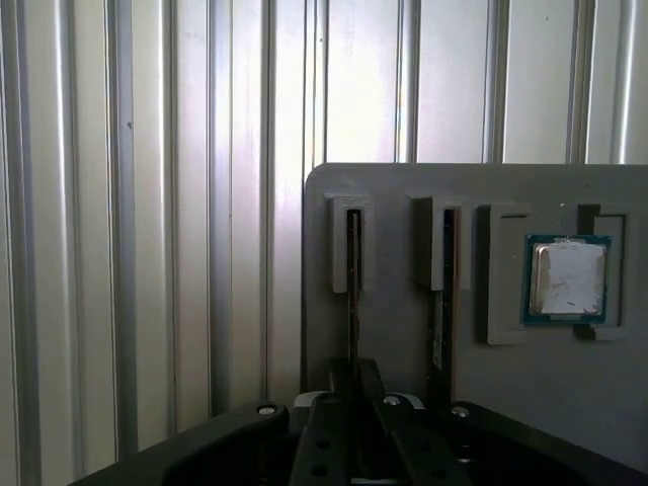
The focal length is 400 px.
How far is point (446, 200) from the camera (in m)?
0.15
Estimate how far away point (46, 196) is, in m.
0.16
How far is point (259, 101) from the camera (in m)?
0.17
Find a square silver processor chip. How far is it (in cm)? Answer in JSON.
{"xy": [568, 267], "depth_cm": 16.0}
